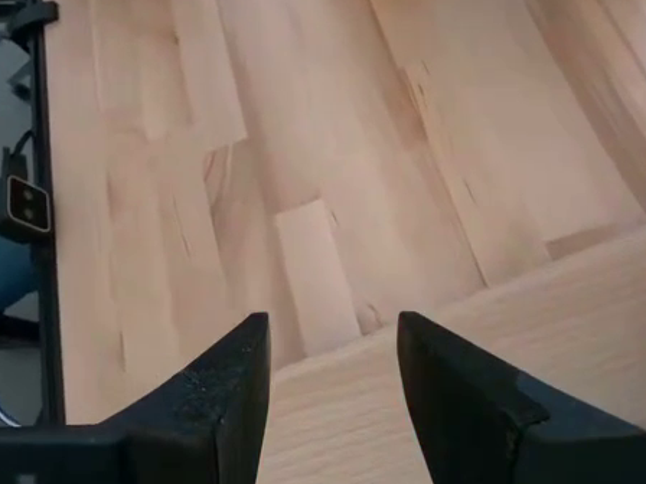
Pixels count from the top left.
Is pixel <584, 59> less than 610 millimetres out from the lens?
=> yes
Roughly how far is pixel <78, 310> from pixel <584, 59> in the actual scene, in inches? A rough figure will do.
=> approx. 18 inches
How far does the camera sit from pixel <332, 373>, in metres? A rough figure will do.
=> approx. 0.29 metres
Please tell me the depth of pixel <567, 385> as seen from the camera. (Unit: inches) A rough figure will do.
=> approx. 10 inches
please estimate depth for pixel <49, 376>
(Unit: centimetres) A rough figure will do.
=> approx. 36 centimetres
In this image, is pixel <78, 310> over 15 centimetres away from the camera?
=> yes
